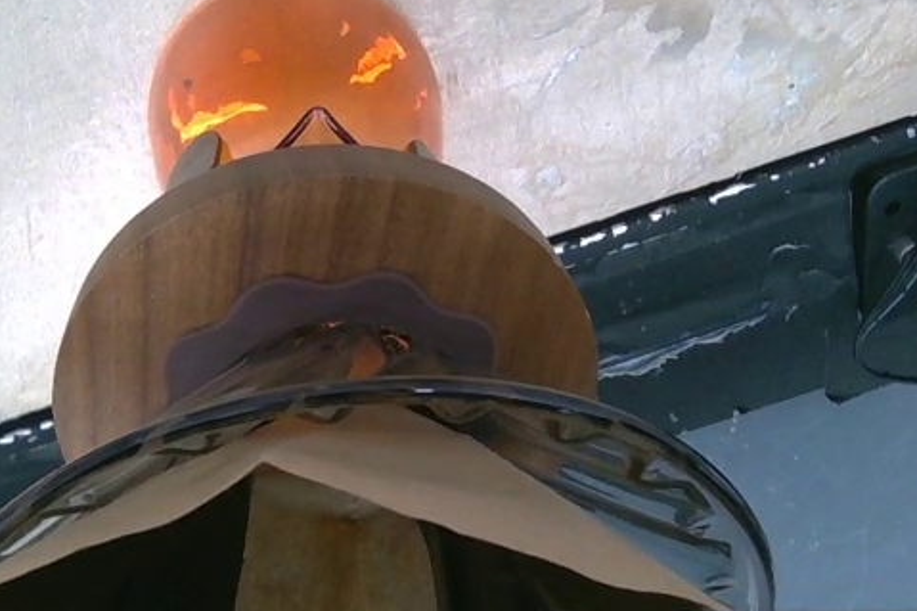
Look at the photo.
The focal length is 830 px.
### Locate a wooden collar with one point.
(316, 240)

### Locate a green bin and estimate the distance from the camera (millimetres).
No green bin visible

